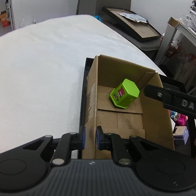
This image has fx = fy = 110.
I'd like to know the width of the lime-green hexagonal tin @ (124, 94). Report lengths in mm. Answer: 49 millimeters
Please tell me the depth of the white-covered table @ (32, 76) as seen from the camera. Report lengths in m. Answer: 0.288 meters
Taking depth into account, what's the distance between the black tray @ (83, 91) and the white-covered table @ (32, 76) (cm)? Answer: 16.0 centimeters
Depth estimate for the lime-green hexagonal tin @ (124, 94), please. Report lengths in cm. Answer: 23.7 centimeters
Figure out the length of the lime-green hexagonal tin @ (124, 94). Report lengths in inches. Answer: 2.8 inches
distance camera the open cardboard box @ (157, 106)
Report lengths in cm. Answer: 22.9 centimeters
